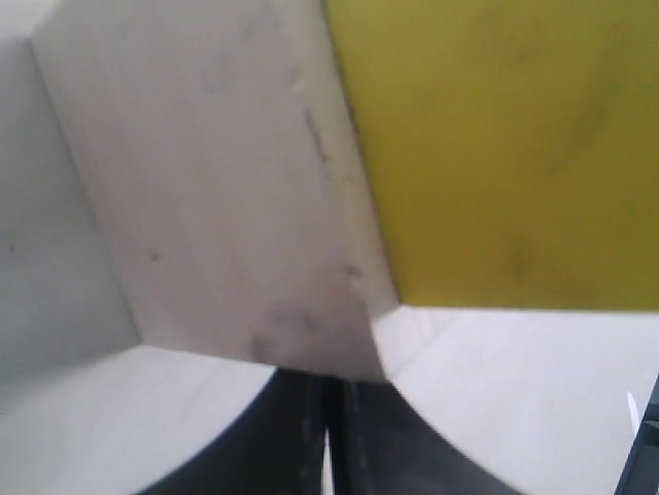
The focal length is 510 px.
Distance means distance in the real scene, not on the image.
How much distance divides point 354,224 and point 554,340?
1.022ft

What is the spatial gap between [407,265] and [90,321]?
8.5 centimetres

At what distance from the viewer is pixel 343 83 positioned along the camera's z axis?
76mm

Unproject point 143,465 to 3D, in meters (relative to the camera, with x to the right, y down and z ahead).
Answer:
(-0.047, 0.062, 0.132)

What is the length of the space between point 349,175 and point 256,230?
21mm

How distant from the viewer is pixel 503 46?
6.1cm

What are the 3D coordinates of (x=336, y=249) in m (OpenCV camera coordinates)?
(0.001, 0.004, 0.077)

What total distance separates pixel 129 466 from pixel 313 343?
75 mm

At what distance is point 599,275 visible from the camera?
6.2 cm

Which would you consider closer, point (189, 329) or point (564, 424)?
point (189, 329)

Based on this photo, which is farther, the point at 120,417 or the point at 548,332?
the point at 548,332

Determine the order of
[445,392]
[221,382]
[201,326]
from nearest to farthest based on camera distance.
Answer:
[201,326]
[221,382]
[445,392]

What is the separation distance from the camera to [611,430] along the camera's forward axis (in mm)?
417

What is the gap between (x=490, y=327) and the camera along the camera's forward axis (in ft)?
0.903

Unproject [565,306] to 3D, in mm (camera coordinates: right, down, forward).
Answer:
(31, 10, 66)

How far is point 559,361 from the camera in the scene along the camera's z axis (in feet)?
1.129

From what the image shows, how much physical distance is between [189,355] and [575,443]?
1.050ft

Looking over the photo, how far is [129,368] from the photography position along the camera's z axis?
0.428ft

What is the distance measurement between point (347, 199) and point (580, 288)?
3.3 cm

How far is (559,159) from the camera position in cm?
6.0

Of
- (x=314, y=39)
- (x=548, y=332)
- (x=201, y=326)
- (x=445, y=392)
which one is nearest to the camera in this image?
(x=314, y=39)

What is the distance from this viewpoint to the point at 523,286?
2.69 inches
